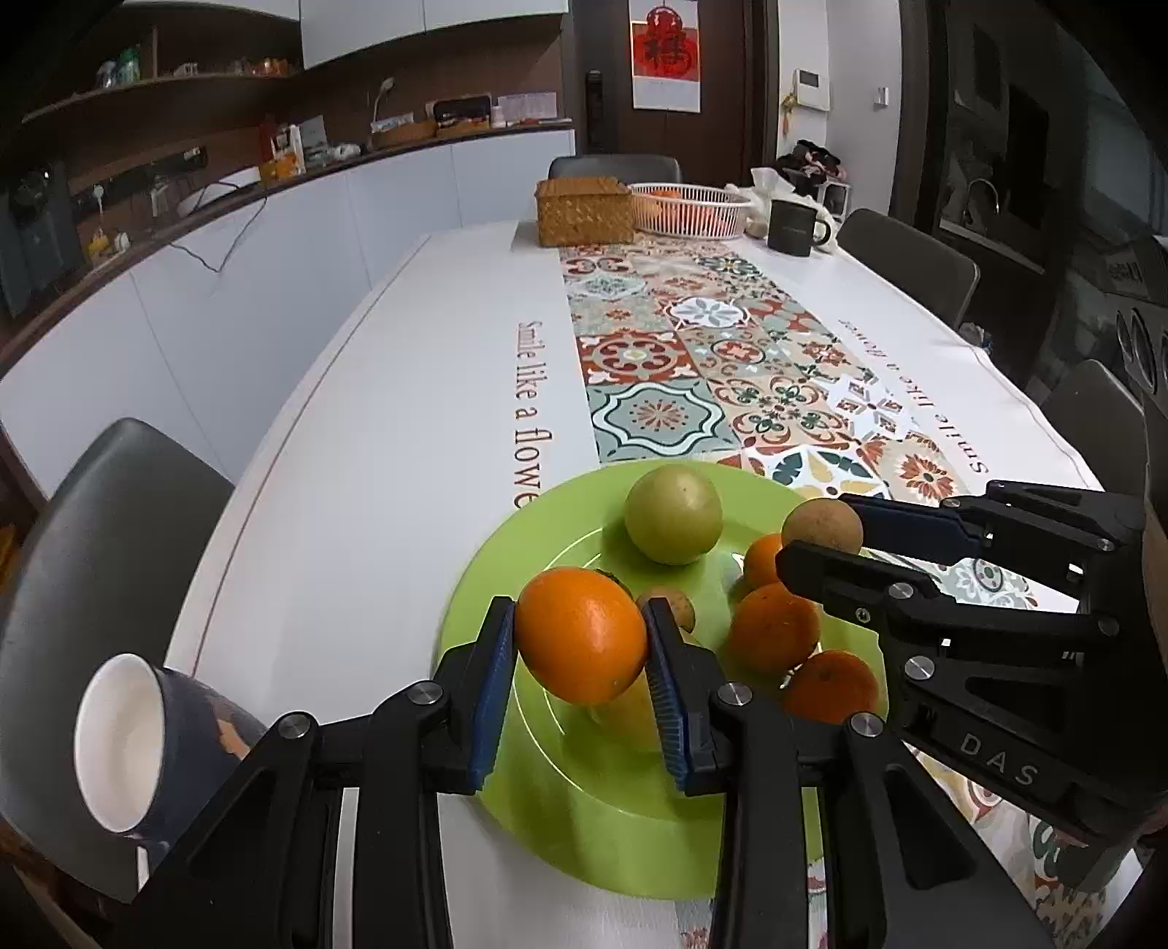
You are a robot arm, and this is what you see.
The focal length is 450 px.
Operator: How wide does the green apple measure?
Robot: 2 in.
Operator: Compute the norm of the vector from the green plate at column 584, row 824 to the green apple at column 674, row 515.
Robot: 5 in.
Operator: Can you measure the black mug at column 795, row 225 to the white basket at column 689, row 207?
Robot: 8 in.
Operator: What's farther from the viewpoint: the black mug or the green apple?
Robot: The black mug.
